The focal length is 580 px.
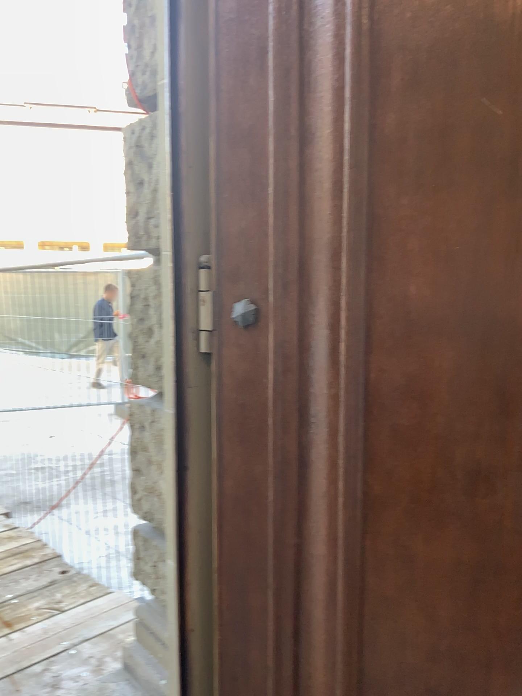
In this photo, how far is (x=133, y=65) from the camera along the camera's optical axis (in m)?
2.03

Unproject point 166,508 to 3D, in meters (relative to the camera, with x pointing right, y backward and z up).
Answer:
(-0.33, -2.03, -0.59)

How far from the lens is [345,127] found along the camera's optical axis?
1150 mm

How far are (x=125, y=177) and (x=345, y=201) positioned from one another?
1150 millimetres

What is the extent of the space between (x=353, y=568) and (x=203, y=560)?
1.27ft

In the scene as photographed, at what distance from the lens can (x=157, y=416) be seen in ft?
6.72

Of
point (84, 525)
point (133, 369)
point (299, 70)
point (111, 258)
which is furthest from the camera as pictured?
point (84, 525)

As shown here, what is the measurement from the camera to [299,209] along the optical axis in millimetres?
1240

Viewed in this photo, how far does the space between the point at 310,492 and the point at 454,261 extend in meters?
0.58

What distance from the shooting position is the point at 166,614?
179cm

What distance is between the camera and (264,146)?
48.8 inches

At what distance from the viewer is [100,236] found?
2.97 metres

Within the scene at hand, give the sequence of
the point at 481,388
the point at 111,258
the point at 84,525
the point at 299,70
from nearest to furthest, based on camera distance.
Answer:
the point at 481,388 → the point at 299,70 → the point at 111,258 → the point at 84,525

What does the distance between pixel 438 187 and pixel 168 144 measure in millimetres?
637

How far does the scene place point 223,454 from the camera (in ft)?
4.42

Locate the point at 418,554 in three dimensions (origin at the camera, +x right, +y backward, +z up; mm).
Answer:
(329, -1203, -444)

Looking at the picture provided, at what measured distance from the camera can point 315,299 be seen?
1.24 meters

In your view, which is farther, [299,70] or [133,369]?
[133,369]

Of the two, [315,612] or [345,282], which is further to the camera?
[315,612]

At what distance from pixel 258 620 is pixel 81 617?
1.68m

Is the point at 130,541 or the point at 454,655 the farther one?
the point at 130,541

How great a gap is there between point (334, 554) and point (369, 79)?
982 mm

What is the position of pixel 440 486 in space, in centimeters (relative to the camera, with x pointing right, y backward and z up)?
(37, -117, -30)
